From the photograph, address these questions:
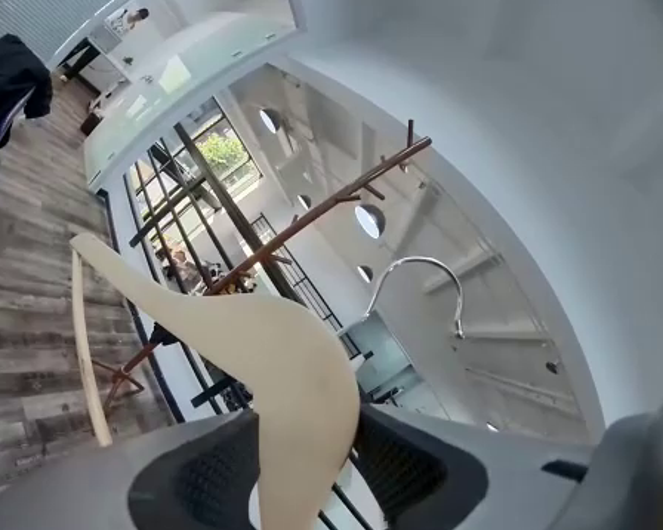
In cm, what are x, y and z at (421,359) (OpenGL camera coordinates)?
(284.3, -283.1, -639.6)

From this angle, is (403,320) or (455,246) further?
(403,320)

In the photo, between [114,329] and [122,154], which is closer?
[114,329]

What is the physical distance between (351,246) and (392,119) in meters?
5.73

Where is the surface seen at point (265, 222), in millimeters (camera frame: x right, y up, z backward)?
(-2332, 1559, -7842)

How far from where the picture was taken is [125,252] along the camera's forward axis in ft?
4.48

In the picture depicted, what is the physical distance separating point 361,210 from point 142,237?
8.430 feet

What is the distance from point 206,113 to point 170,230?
382.6 centimetres

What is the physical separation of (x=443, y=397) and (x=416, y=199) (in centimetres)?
596.8

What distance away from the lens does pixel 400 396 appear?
6.46 m

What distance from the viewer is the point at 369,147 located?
4.41 meters

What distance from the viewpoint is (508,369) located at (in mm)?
4510

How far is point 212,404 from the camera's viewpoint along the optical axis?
1.09 m

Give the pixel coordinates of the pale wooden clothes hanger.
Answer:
(273, 353)

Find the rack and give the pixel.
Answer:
(324, 209)

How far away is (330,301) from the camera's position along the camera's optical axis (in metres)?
6.98

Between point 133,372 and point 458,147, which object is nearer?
point 133,372

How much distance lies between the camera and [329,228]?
742.8 centimetres

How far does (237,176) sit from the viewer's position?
6.67m
